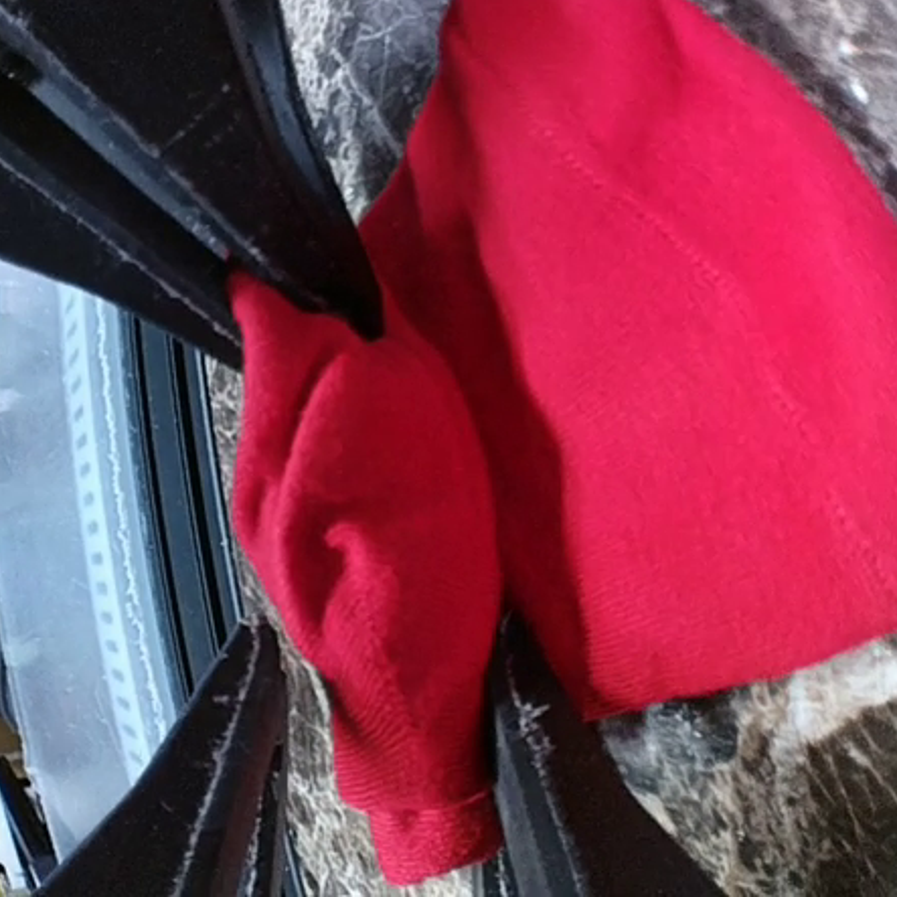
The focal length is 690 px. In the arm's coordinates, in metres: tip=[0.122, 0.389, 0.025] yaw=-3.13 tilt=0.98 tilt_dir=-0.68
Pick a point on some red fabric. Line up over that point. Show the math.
Red fabric: at (657, 375)
Going straight down, the gripper lands at: (451, 638)
Error right in the picture ≈ 0.027 m
Error up in the picture ≈ 0.034 m
Picture right, in the arm's axes = (cos(yaw), sin(yaw)) = (cos(-3.13), sin(-3.13)) = (-1.000, -0.012)
Picture up, in the arm's axes = (-sin(yaw), cos(yaw)) = (0.012, -1.000)
Move = error right * picture right + error up * picture up = 0.027 * (-1.000, -0.012) + 0.034 * (0.012, -1.000) = (-0.027, -0.034) m
Goal = tip + move = (0.122, 0.389) + (-0.027, -0.034) = (0.095, 0.355) m
Length of the move = sqrt((-0.027)^2 + (-0.034)^2) = 0.043 m
Lined up to begin with (within 0.02 m)? 0.043 >= 0.02, so no
